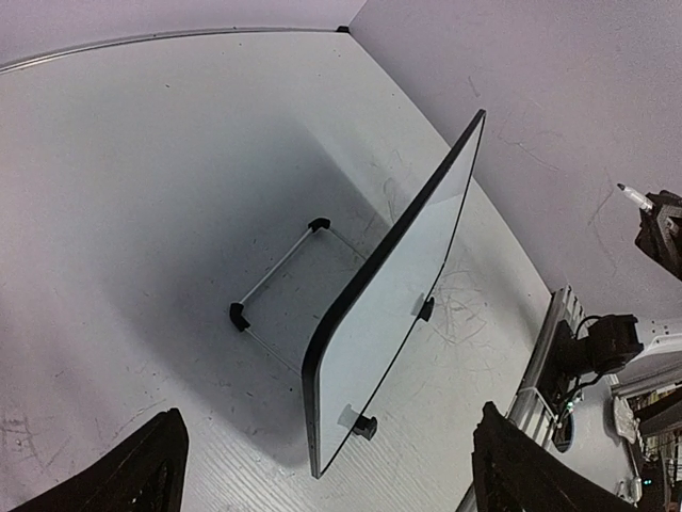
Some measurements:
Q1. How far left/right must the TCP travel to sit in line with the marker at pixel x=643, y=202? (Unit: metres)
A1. 0.239 m right

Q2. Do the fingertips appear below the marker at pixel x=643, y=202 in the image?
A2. yes

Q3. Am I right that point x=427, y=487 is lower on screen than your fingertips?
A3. yes

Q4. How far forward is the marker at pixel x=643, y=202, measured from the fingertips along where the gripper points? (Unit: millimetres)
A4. 141 mm

